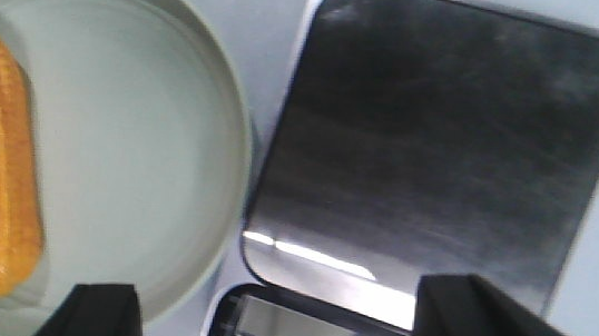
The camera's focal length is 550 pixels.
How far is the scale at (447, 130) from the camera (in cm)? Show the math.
Actual size ≈ 13.3 cm
Opposite edges: (265, 164), (565, 260)
Size in pixels = √((565 − 265)² + (260 − 164)²) = 315 px
Depth = focal length × actual size / size in pixels = 550 × 13.3 / 315 = 23.2 cm
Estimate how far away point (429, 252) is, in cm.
23.9
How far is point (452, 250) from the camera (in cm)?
23.7
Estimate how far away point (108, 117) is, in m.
0.287
